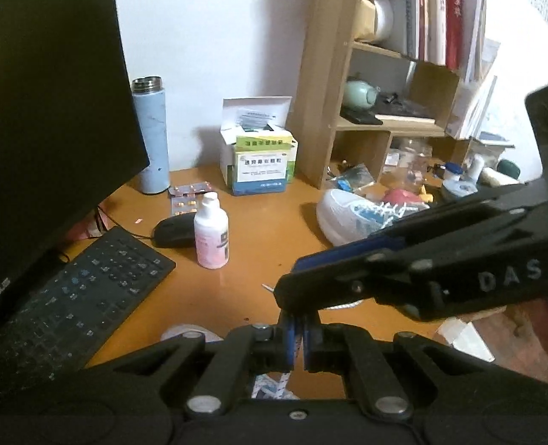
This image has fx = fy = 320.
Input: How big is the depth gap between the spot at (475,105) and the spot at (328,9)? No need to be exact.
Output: ~15 centimeters
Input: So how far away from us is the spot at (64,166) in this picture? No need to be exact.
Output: ~29 centimeters
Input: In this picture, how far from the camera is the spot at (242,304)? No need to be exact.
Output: ~39 centimeters
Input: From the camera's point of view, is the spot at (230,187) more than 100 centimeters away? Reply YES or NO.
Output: NO
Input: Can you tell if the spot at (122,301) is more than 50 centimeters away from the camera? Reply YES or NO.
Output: NO
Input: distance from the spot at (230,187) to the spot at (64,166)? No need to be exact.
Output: ~34 centimeters
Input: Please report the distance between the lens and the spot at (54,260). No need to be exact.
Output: ~40 centimeters
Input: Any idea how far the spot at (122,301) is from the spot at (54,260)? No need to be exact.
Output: ~16 centimeters
